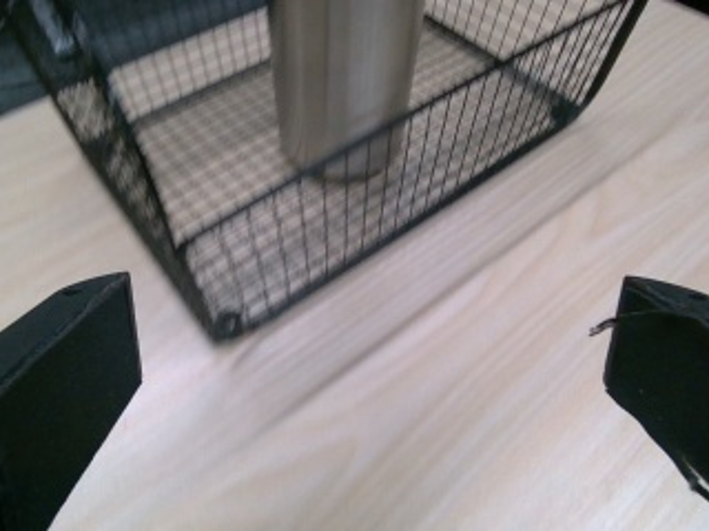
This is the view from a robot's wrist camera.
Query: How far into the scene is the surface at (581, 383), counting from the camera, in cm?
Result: 25.8
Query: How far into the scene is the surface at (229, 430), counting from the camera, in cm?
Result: 23.9
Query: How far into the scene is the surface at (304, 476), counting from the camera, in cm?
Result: 22.8
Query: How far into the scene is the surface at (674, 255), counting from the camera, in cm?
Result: 30.6
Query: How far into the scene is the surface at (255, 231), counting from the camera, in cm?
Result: 30.3
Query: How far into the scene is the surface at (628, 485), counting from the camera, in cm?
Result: 23.1
